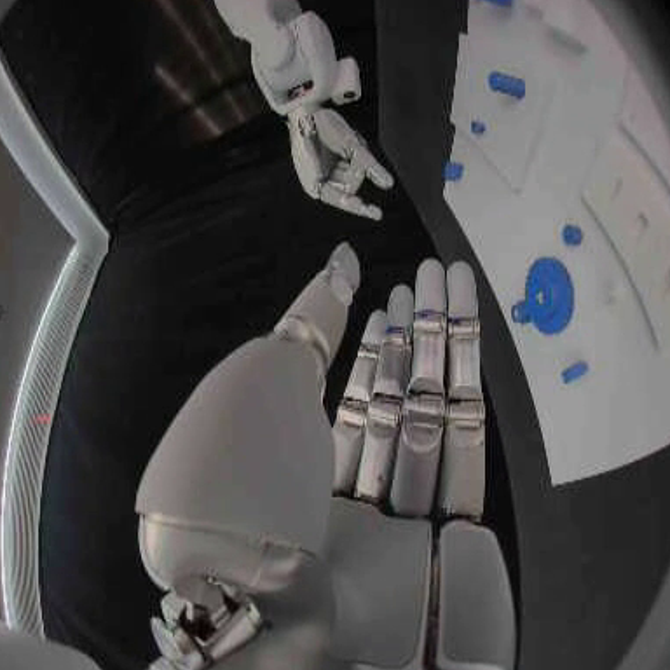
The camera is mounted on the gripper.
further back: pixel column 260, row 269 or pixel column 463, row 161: Pixel column 260, row 269
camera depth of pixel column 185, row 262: 95.4 cm
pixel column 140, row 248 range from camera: 107.0 cm
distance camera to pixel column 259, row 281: 85.0 cm
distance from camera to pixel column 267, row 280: 84.9 cm
